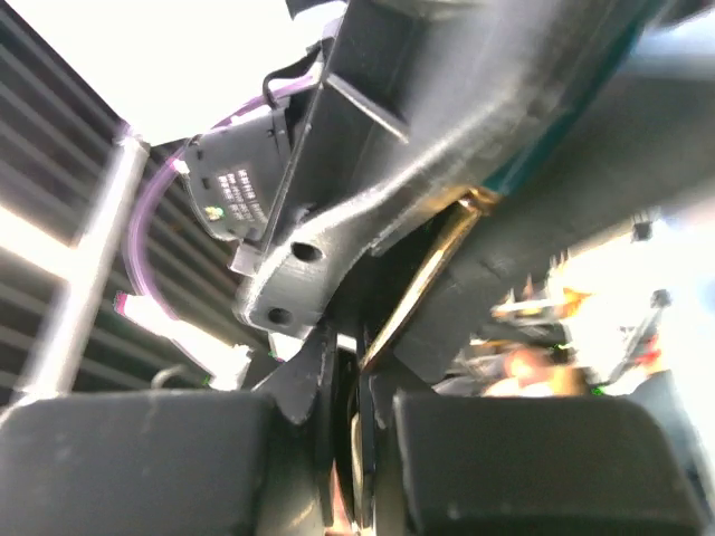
Which has more distance from the camera: the surface at x=530, y=242 or the surface at x=36, y=55? Use a full sentence. -> Comparing how far the surface at x=36, y=55 and the surface at x=530, y=242 are from the camera, the farther is the surface at x=36, y=55.
Which has more distance from the camera: the surface at x=502, y=290 or the surface at x=97, y=372? Use a full sentence. -> Comparing how far the surface at x=97, y=372 and the surface at x=502, y=290 are from the camera, the farther is the surface at x=97, y=372.
Which has more distance from the camera: the surface at x=523, y=165 or the surface at x=556, y=509? Use a full sentence. -> Comparing how far the surface at x=556, y=509 and the surface at x=523, y=165 are from the camera, the farther is the surface at x=523, y=165.
